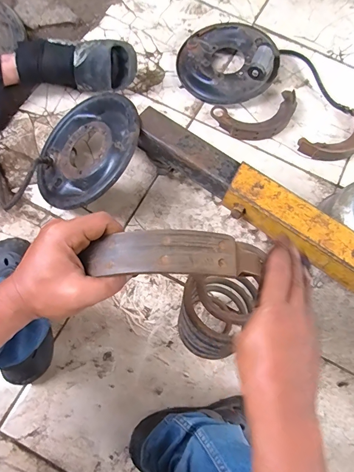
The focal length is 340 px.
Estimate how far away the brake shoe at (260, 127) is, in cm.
90.1
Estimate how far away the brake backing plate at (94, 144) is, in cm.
74.6
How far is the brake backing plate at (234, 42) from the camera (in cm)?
93.2
